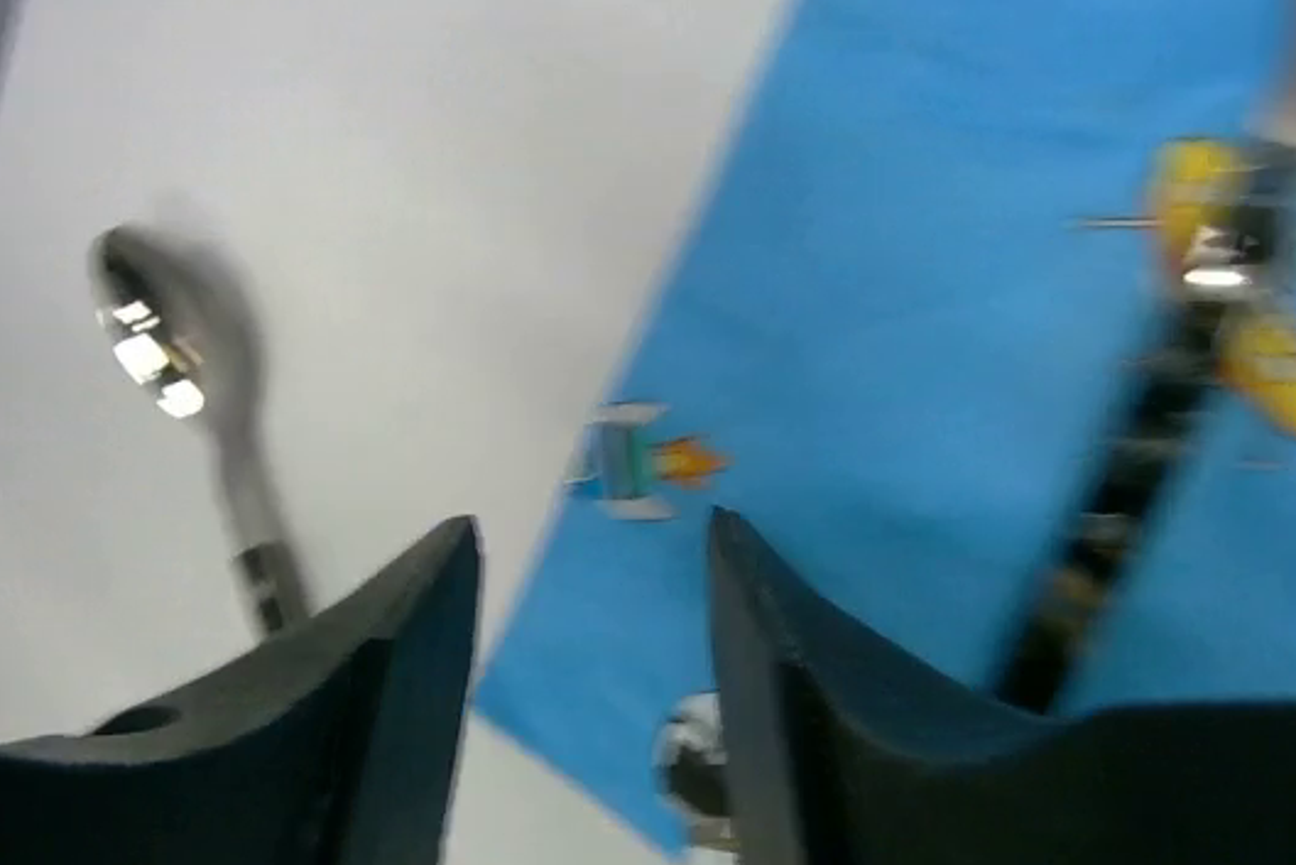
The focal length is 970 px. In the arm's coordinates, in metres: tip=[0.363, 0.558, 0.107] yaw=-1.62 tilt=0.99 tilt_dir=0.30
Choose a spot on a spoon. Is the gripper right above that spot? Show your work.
Spoon: at (172, 317)
Where the gripper would land: (749, 505)
Offset right in the picture: about -0.166 m
Offset up in the picture: about 0.051 m
Picture right, in the arm's axes = (cos(yaw), sin(yaw)) = (cos(-1.62), sin(-1.62)) = (-0.049, -0.999)
Picture up, in the arm's axes = (-sin(yaw), cos(yaw)) = (0.999, -0.049)
Move = offset right * picture right + offset up * picture up = -0.166 * (-0.049, -0.999) + 0.051 * (0.999, -0.049) = (0.059, 0.163) m
Goal = tip + move = (0.363, 0.558) + (0.059, 0.163) = (0.422, 0.721) m
Length of the move = sqrt(0.059^2 + 0.163^2) = 0.173 m
Lined up (within 0.02 m)? 0.173 >= 0.02, so no
